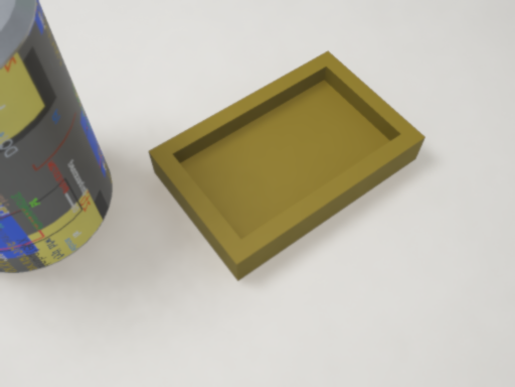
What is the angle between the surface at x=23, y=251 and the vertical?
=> Approximately 0 deg
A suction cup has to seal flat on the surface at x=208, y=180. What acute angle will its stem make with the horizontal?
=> Approximately 90 deg
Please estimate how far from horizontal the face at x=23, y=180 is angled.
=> Approximately 90 deg
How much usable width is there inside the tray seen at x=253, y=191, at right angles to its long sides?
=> Approximately 0.053 meters
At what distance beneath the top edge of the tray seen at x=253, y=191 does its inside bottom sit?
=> Approximately 0.010 meters
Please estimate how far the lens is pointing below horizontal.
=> Approximately 59 deg
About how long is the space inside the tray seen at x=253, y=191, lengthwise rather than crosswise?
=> Approximately 0.091 meters
